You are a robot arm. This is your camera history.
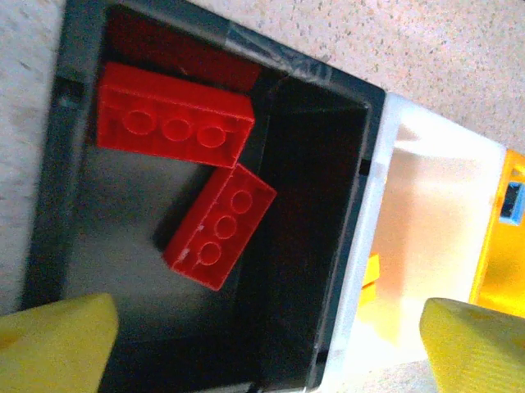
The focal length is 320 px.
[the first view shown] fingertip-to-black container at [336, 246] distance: 6cm
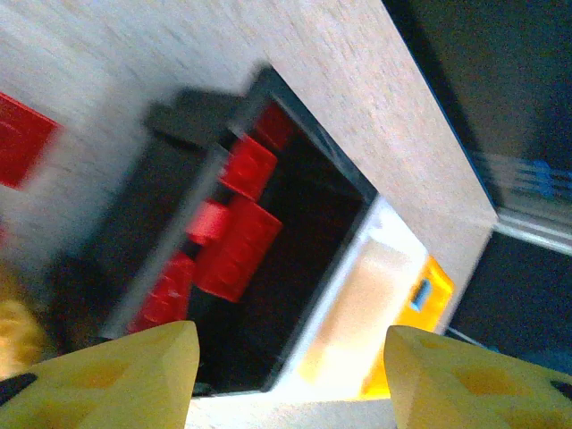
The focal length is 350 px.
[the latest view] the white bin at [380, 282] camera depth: 32cm
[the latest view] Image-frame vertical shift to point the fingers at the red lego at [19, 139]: up
